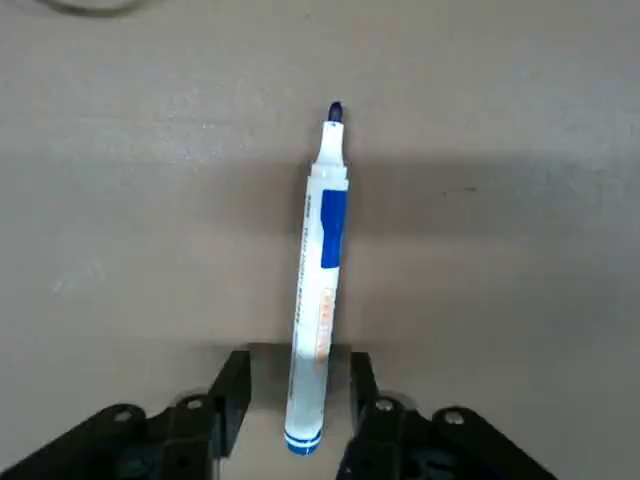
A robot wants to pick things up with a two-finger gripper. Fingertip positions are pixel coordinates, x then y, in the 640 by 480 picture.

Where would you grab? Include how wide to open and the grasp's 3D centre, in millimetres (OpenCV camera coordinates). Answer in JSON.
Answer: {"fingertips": [[268, 284], [364, 293]], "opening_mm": 37, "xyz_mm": [-2, 17, 152]}

